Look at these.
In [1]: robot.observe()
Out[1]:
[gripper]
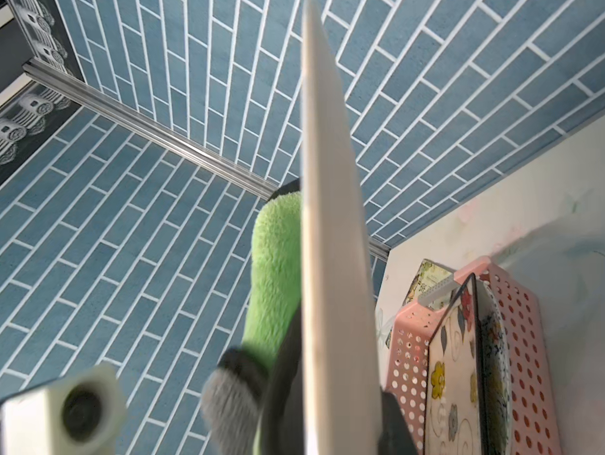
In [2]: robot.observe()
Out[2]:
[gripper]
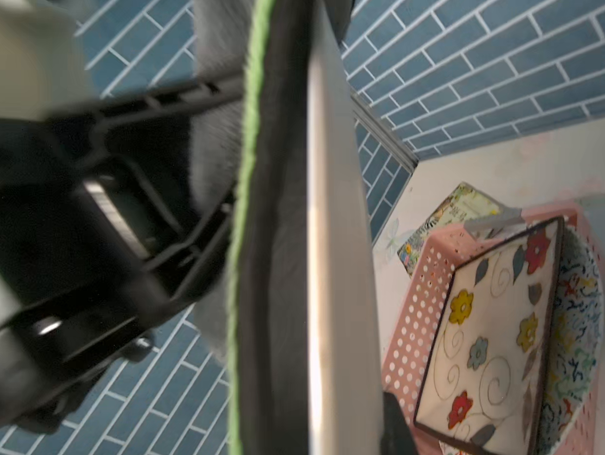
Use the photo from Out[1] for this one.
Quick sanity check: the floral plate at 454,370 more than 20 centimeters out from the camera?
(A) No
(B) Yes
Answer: (B)
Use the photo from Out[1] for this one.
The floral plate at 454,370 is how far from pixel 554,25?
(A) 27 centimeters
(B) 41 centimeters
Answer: (B)
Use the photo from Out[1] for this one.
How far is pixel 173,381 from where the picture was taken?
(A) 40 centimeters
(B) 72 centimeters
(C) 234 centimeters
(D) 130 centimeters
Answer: (B)
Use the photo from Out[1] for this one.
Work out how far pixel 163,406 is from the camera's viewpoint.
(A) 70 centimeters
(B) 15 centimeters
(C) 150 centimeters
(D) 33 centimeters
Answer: (A)
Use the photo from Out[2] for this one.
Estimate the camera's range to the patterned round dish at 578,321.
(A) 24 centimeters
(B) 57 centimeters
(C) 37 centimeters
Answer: (A)
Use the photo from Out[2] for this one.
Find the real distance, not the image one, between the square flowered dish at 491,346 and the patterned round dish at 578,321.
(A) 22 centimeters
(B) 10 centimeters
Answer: (B)
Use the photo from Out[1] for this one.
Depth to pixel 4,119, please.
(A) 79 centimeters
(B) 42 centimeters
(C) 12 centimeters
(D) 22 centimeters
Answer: (A)
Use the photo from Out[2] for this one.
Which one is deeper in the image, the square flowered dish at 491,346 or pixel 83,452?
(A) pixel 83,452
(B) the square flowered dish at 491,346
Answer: (A)
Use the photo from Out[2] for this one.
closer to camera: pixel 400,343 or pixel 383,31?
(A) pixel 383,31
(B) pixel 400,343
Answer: (B)
